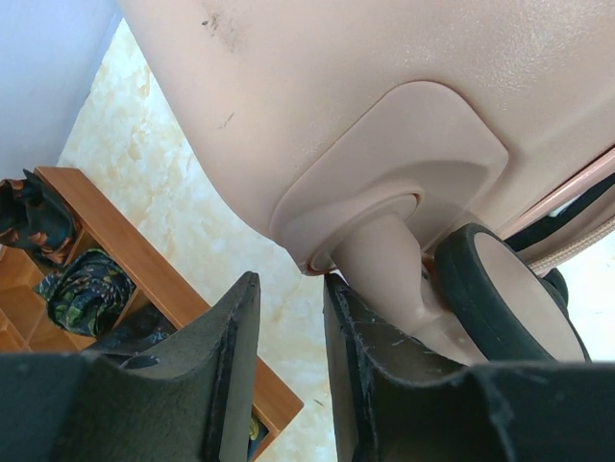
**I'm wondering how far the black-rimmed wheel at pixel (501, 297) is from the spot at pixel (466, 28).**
~69 mm

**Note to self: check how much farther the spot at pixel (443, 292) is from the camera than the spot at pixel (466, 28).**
~22 mm

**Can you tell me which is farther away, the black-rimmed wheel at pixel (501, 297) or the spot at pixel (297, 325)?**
the spot at pixel (297, 325)

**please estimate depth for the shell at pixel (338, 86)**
~107 mm

